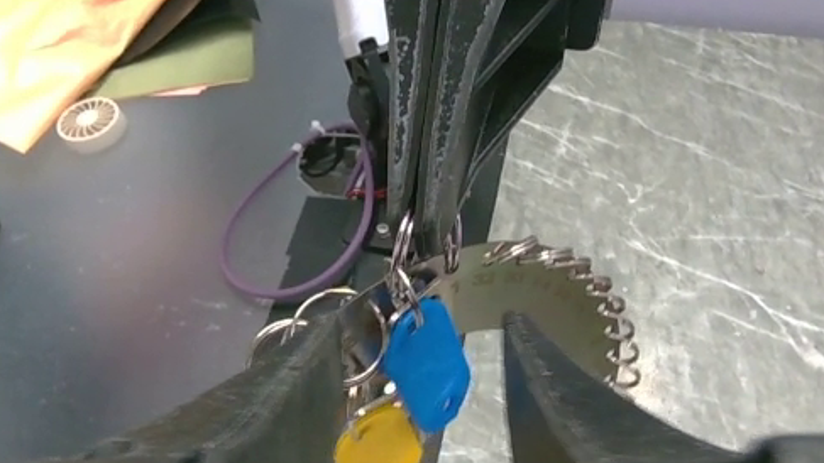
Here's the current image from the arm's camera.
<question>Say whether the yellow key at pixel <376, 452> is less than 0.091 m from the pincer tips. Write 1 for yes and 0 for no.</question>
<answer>1</answer>
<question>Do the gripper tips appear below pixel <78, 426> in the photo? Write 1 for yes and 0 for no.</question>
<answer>0</answer>
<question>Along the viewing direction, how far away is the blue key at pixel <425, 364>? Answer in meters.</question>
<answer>0.159 m</answer>
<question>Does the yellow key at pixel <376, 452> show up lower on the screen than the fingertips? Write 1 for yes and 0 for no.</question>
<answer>1</answer>
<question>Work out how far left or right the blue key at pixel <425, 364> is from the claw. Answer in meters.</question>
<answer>right: 0.001 m</answer>
